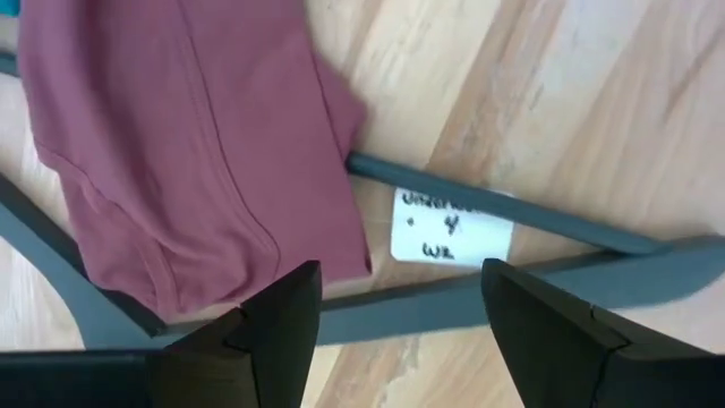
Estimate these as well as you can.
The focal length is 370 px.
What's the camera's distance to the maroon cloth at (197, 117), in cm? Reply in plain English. The camera is separated from the maroon cloth at (197, 117) by 17.2 cm.
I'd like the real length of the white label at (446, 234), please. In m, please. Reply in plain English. The estimate for the length of the white label at (446, 234) is 0.052 m.
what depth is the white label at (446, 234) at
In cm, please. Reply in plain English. Along the camera's viewing axis, the white label at (446, 234) is 16.3 cm out.
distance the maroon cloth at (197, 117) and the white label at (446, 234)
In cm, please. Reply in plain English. The white label at (446, 234) lies at a distance from the maroon cloth at (197, 117) of about 12.8 cm.
